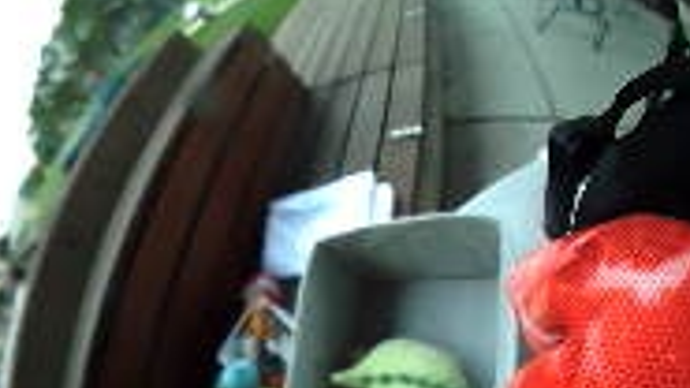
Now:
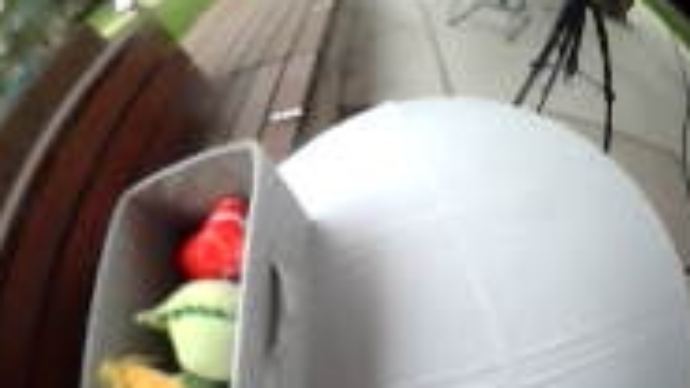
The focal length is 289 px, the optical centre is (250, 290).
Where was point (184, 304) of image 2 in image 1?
[392, 370]
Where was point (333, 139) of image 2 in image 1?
[508, 190]
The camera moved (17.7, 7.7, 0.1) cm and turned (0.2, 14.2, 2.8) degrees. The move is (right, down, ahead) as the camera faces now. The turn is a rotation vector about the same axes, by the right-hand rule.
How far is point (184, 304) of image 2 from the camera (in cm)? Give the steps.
In image 1: (392, 370)
Lens distortion: too large to triangulate
Estimated depth ≈ 36.5 cm
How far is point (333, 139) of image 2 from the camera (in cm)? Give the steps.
In image 1: (508, 190)
Lens distortion: too large to triangulate
Estimated depth ≈ 45.7 cm
